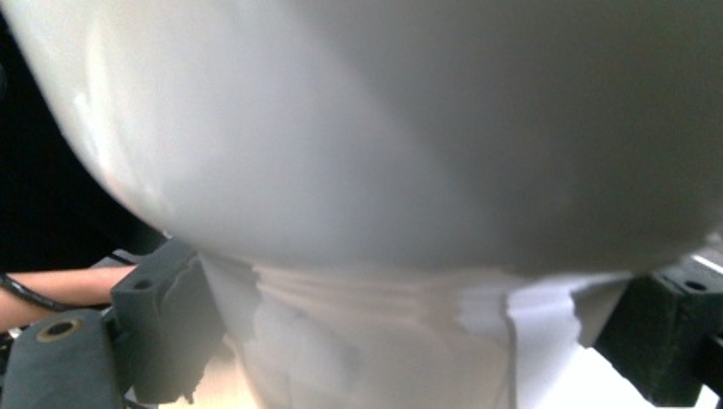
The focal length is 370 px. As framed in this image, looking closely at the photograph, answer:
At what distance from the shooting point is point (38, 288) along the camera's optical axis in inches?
16.53

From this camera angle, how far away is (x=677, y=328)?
63mm

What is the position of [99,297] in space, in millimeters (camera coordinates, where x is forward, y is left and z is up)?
(447, 317, -112)

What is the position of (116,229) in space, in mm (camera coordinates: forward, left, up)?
(1472, 974, -95)

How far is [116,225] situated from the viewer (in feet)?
4.824

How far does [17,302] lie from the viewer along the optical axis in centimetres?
40.8

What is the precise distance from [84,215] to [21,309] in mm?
1144

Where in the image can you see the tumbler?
(382, 135)

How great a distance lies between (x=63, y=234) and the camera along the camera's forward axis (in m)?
1.299

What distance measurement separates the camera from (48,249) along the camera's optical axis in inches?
49.56

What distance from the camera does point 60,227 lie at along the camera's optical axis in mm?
1283

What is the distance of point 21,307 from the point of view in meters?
0.410
